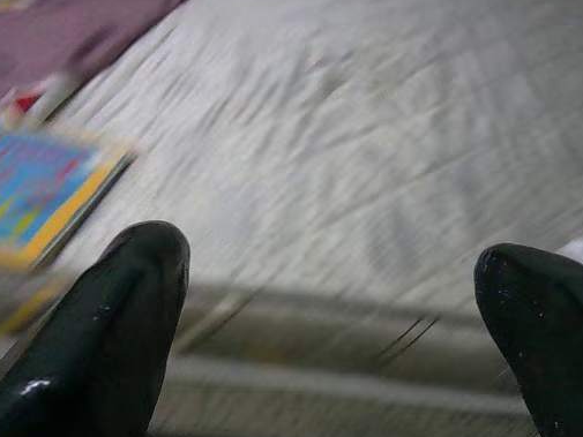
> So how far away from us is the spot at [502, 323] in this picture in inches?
3.5 inches.
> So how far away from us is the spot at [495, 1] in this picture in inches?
37.3 inches.
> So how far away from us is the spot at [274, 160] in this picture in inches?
20.2 inches.
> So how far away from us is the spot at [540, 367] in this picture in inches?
3.0 inches.
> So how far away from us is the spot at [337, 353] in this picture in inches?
14.4 inches.
